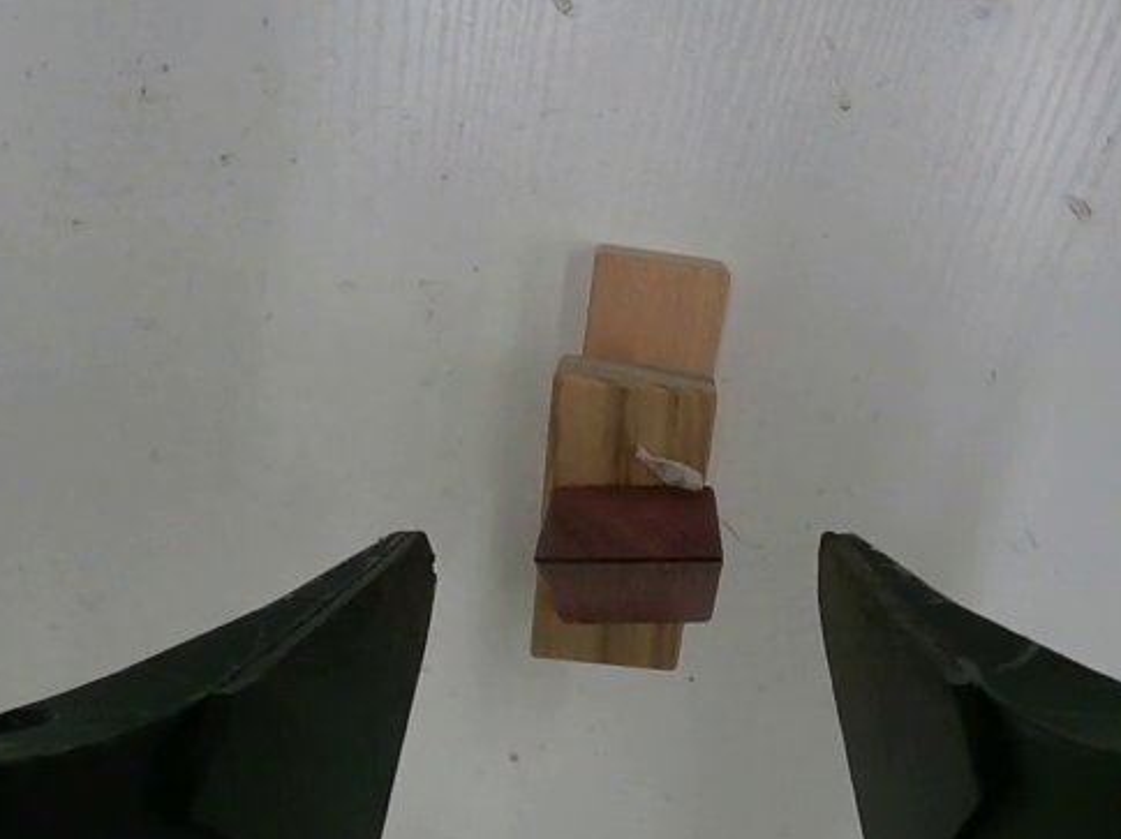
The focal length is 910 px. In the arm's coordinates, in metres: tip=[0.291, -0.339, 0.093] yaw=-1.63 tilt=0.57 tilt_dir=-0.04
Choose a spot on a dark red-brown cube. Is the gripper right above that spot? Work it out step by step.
Dark red-brown cube: pixel (629, 555)
Where the gripper would land: (618, 552)
Offset right in the image ~ 0.002 m
Offset up in the image ~ 0.000 m
Image right, in the arm's axes = (cos(yaw), sin(yaw)) = (cos(-1.63), sin(-1.63)) = (-0.059, -0.998)
Image up, in the arm's axes = (-sin(yaw), cos(yaw)) = (0.998, -0.059)
Move = offset right * image right + offset up * image up = 0.002 * (-0.059, -0.998) + 0.000 * (0.998, -0.059) = (0.000, -0.002) m
New position = tip + move = (0.291, -0.339) + (0.000, -0.002) = (0.291, -0.341) m
Distance to move = sqrt(0.000**2 + (-0.002)**2) = 0.002 m
Lined up (within 0.02 m)? 0.002 < 0.02, so yes
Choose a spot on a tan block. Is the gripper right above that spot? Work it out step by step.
Tan block: pixel (629, 424)
Where the gripper would land: (618, 552)
Offset right in the image ~ 0.002 m
Offset up in the image ~ 0.017 m
Image right, in the arm's axes = (cos(yaw), sin(yaw)) = (cos(-1.63), sin(-1.63)) = (-0.059, -0.998)
Image up, in the arm's axes = (-sin(yaw), cos(yaw)) = (0.998, -0.059)
Move = offset right * image right + offset up * image up = 0.002 * (-0.059, -0.998) + 0.017 * (0.998, -0.059) = (0.017, -0.003) m
New position = tip + move = (0.291, -0.339) + (0.017, -0.003) = (0.308, -0.342) m
Distance to move = sqrt(0.017**2 + (-0.003)**2) = 0.017 m
Lined up (within 0.02 m)? 0.017 < 0.02, so yes
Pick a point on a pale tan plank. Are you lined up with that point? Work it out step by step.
Pale tan plank: pixel (659, 308)
Where the gripper would land: (618, 552)
Offset right in the image ~ 0.007 m
Offset up in the image ~ 0.030 m
Image right, in the arm's axes = (cos(yaw), sin(yaw)) = (cos(-1.63), sin(-1.63)) = (-0.059, -0.998)
Image up, in the arm's axes = (-sin(yaw), cos(yaw)) = (0.998, -0.059)
Move = offset right * image right + offset up * image up = 0.007 * (-0.059, -0.998) + 0.030 * (0.998, -0.059) = (0.030, -0.009) m
New position = tip + move = (0.291, -0.339) + (0.030, -0.009) = (0.321, -0.348) m
Distance to move = sqrt(0.030**2 + (-0.009)**2) = 0.031 m
Lined up (within 0.02 m)? 0.031 >= 0.02, so no
